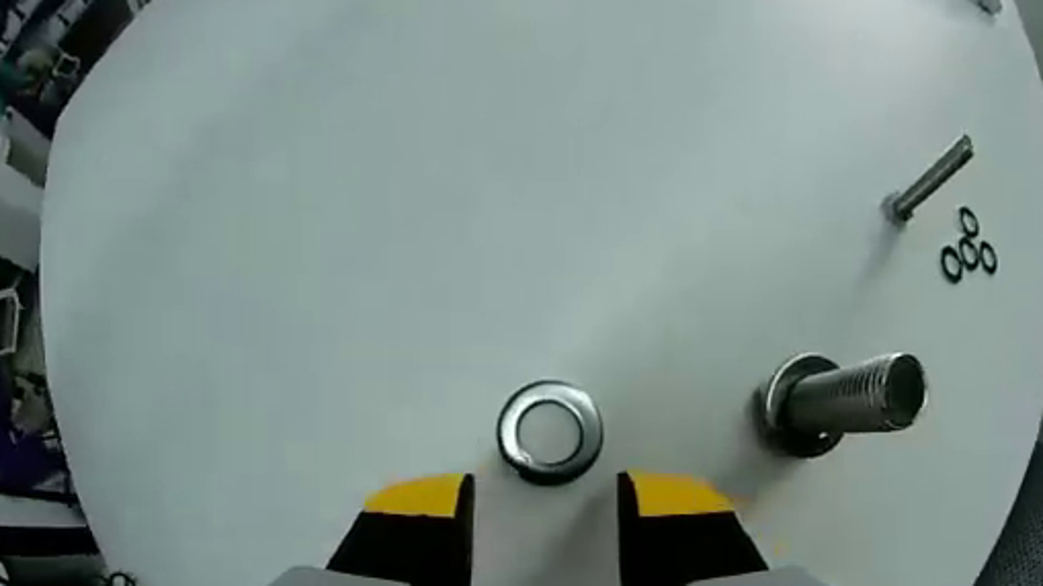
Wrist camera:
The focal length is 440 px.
The thick metal washer seen at (560, 394) has a depth from the camera of 6 in.
